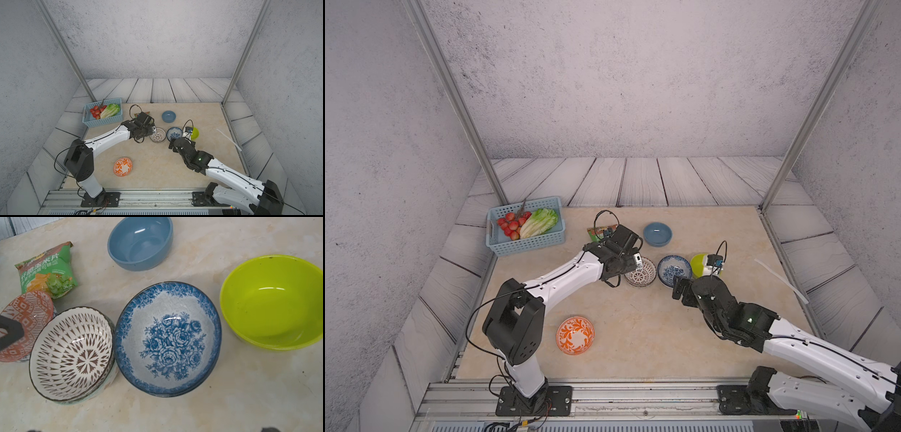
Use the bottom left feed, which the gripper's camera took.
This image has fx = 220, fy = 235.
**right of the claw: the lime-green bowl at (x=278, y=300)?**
yes

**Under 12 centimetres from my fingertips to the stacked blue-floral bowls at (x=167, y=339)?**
no

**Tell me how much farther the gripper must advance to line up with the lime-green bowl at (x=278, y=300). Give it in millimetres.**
About 186 millimetres along the axis.

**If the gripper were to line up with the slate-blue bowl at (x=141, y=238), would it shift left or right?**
left

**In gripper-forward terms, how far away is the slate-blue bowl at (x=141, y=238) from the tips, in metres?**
The slate-blue bowl at (x=141, y=238) is 0.350 metres ahead.

